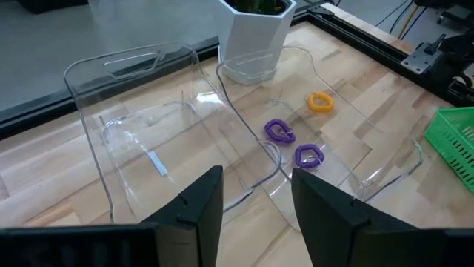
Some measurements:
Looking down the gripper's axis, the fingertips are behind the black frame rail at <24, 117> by 22.9 cm.
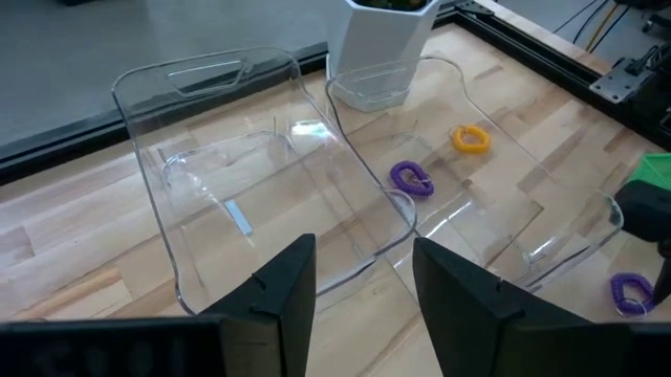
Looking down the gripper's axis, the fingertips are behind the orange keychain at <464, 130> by 38.2 cm.
